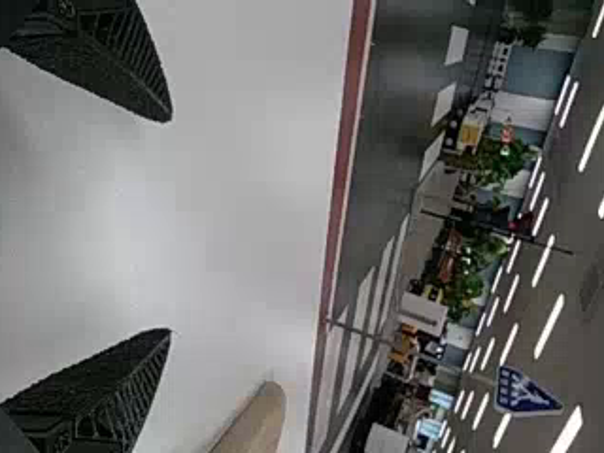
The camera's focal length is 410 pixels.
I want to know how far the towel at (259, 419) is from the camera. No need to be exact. Approximately 0.47 metres.
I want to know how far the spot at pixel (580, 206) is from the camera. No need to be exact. Approximately 6.23 metres.
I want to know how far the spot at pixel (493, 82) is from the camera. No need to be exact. Approximately 10.45 metres.
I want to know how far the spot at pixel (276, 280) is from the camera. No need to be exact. Approximately 0.45 metres.
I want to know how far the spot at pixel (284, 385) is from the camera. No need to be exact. Approximately 0.58 metres.
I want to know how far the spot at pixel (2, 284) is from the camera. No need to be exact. Approximately 0.18 metres.
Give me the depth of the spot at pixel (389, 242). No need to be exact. Approximately 5.47 metres.
